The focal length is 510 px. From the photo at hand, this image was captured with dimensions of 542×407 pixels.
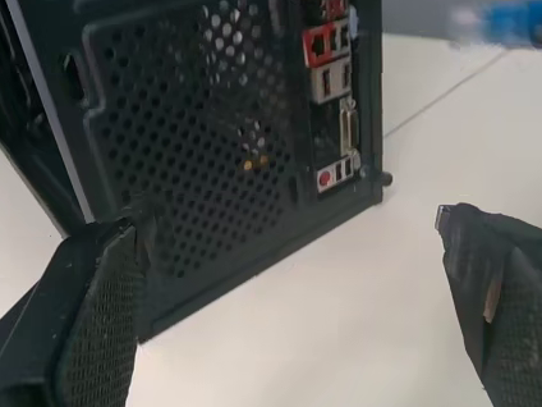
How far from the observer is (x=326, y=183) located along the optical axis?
0.32m

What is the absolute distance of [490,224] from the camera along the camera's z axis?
0.08 m

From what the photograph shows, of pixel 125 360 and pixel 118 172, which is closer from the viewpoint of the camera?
pixel 125 360

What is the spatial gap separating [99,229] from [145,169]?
148mm

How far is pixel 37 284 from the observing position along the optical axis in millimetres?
71

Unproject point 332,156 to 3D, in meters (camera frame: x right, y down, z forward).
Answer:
(0.038, -0.029, 0.309)

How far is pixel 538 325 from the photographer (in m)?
0.07

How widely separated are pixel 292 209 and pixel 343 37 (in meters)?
0.10

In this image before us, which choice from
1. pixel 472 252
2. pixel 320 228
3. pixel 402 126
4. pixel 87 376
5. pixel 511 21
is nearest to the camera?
pixel 87 376

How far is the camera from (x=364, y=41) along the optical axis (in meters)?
0.29

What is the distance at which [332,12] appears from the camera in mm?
264

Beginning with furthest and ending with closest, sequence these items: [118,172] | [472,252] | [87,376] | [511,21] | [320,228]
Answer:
[320,228]
[118,172]
[511,21]
[472,252]
[87,376]

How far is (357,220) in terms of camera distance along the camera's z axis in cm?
34.0

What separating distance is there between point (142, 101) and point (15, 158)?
0.30 m

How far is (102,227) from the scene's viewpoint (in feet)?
0.28

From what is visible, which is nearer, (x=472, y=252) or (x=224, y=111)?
(x=472, y=252)

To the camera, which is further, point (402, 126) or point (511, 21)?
point (402, 126)

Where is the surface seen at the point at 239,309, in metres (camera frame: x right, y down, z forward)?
(-0.018, 0.060, 0.287)

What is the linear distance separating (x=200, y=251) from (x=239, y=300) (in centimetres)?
4.3

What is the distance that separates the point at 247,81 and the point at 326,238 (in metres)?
0.13

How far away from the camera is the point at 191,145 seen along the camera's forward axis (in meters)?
0.24

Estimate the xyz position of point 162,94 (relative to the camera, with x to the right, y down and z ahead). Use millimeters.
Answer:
(-48, -48, 220)

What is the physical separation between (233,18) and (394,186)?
19.2 centimetres
